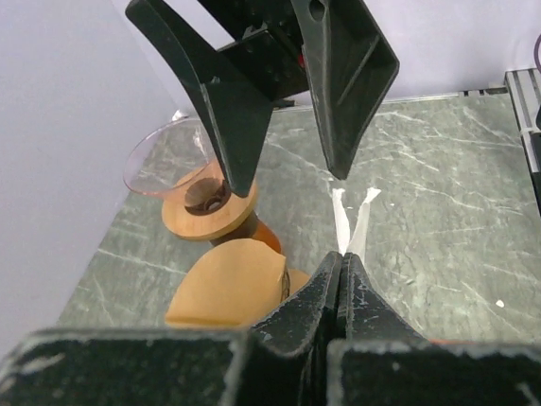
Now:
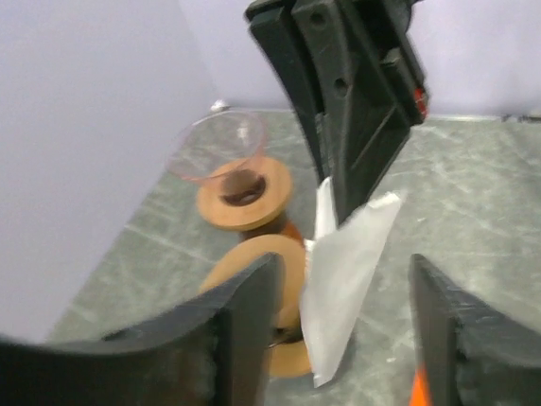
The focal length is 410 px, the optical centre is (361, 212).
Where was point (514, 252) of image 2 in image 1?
[487, 224]
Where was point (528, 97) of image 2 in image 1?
[486, 70]
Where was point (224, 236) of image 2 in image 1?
[198, 246]
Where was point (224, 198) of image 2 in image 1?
[190, 208]
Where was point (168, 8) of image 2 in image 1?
[110, 21]
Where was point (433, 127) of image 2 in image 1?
[397, 110]
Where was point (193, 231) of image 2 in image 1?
[167, 246]
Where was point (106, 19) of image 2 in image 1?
[43, 39]
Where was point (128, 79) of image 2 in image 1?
[77, 100]
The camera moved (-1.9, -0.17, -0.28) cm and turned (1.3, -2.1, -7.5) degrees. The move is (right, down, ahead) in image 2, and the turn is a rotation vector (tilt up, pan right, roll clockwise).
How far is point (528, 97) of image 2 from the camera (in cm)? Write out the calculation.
Same point in image 1: (486, 70)
Lens distortion: small
Without the rotation = (486, 70) rotated by (-1.3, 2.1, 7.5) degrees = (519, 97)
Shift in x = 519 - 528 = -9 px, too small to triangulate
Depth by eye ~ 79.2 cm
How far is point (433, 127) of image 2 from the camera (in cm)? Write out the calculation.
Same point in image 1: (397, 110)
Lens distortion: small
Without the rotation = (397, 110) rotated by (-1.3, 2.1, 7.5) degrees = (424, 126)
Shift in x = 424 - 433 = -9 px, too small to triangulate
Depth by eye ~ 78.1 cm
